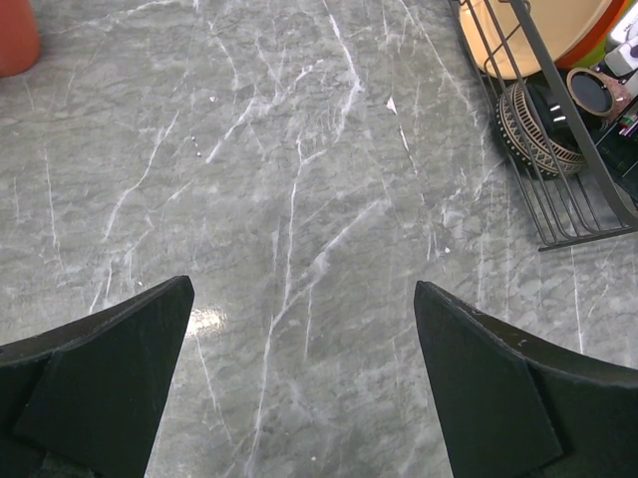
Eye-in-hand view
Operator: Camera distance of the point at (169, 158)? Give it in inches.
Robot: 13.0 in
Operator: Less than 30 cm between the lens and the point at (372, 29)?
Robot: no
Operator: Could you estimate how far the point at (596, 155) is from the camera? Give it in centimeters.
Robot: 28.9 cm
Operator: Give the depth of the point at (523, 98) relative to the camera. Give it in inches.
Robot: 14.3 in
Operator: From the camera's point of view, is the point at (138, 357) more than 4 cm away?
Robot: yes
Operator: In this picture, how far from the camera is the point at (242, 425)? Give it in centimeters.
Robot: 27.8 cm
